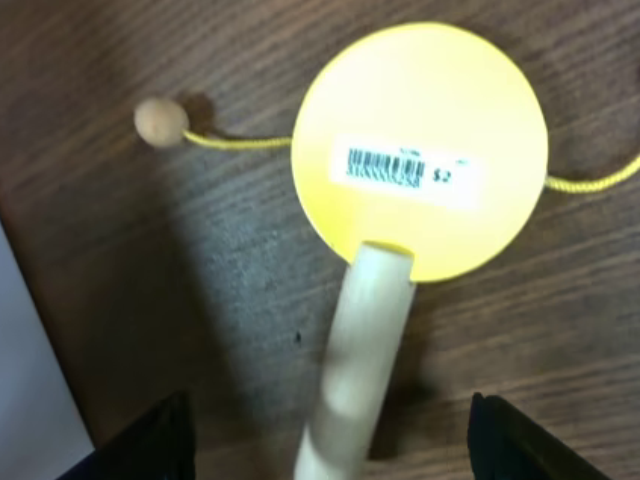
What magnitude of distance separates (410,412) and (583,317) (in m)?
0.045

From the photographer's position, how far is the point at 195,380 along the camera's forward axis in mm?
134

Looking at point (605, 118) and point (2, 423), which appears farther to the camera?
point (2, 423)

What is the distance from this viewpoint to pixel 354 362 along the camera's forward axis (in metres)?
0.102

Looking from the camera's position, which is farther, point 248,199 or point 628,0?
point 248,199

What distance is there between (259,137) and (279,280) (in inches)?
1.37

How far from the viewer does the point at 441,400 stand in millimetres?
113

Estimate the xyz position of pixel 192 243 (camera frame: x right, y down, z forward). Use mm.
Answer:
(-32, 1, 127)

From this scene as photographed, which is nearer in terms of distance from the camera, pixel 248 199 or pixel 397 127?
pixel 397 127

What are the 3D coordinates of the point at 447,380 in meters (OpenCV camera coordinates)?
(0.029, 0.032, 0.112)

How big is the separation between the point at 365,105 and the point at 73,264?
97 mm

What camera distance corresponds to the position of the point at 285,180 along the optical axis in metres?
0.116

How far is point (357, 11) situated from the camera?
0.341ft

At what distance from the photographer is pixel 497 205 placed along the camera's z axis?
9.0 cm

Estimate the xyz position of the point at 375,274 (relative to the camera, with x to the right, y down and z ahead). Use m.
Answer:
(0.011, 0.007, 0.098)

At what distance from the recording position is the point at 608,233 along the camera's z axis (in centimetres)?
9.5

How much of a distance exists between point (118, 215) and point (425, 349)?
87 millimetres

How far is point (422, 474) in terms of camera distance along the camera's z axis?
0.386ft

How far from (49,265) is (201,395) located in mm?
58

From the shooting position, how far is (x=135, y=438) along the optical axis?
0.072 m

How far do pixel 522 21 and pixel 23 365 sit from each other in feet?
0.488
